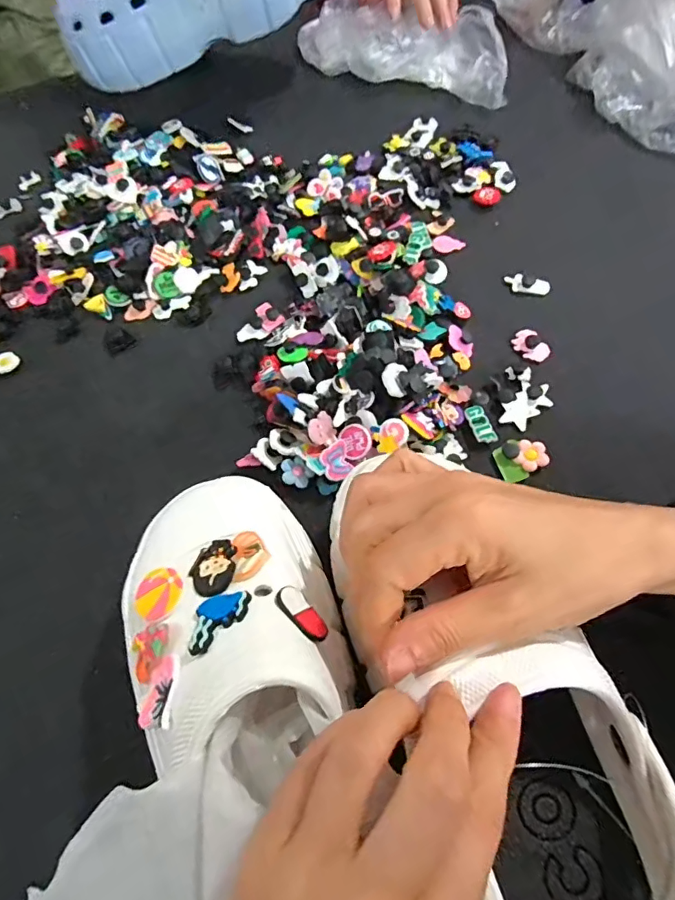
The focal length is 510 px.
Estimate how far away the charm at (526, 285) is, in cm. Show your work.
Edge pixels: (503, 281), (550, 288)
Real span ≈ 4.1 cm
Span in the image = √((550 - 503)² + (288 - 281)²) = 48 px
Depth = focal length · real span / span in the image = 510 · 4.1 / 48 = 43.6 cm
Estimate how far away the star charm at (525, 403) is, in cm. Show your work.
Edge pixels: (525, 368), (525, 431)
Real span ≈ 4.7 cm
Span in the image = 431 - 368 = 63 px
Depth = focal length · real span / span in the image = 510 · 4.7 / 63 = 38.0 cm
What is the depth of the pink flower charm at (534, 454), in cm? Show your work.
Edge pixels: (515, 458), (550, 458)
Real span ≈ 2.4 cm
Span in the image = 550 - 515 = 35 px
Depth = focal length · real span / span in the image = 510 · 2.4 / 35 = 35.0 cm
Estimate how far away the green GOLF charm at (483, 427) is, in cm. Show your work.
Edge pixels: (469, 406), (490, 444)
Real span ≈ 3.1 cm
Span in the image = √((490 - 469)² + (444 - 406)²) = 43 px
Depth = focal length · real span / span in the image = 510 · 3.1 / 43 = 36.8 cm
